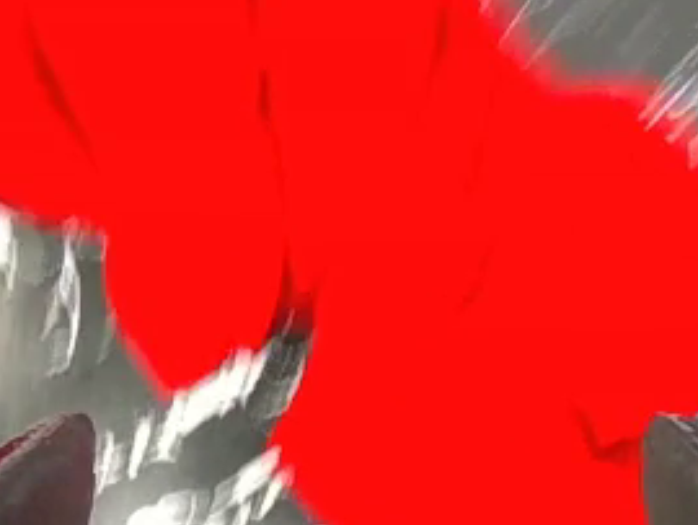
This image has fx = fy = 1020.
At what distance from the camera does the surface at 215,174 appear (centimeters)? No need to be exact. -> 39 cm
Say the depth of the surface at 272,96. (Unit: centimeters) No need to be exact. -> 40 cm
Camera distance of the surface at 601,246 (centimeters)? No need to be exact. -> 40 cm
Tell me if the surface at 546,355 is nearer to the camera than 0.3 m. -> No
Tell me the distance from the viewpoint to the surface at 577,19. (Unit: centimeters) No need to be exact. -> 43 cm
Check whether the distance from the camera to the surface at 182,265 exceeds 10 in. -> Yes
